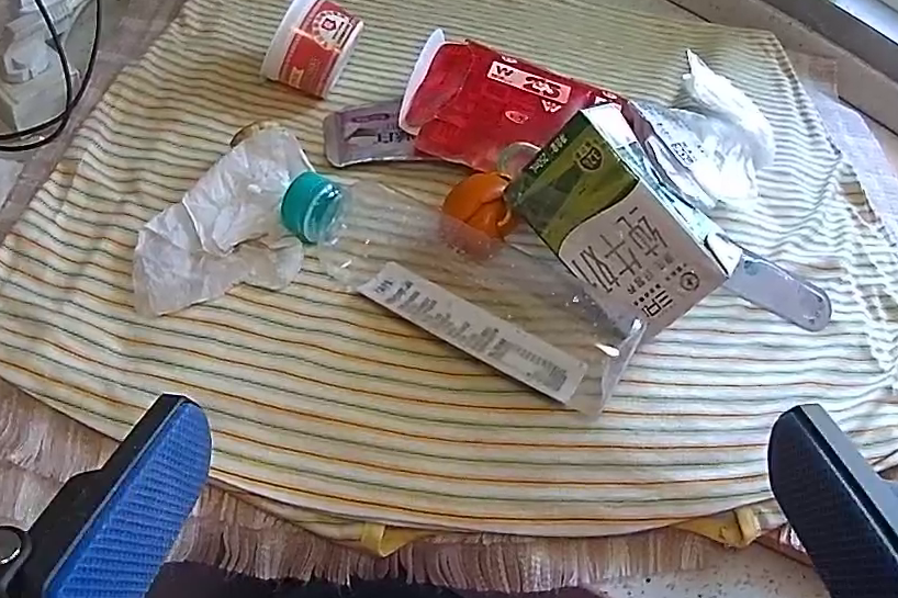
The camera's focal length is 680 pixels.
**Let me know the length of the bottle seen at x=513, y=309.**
18.9 centimeters

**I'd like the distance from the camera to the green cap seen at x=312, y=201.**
33.0 centimeters

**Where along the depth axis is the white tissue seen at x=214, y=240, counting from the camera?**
32.4 centimeters

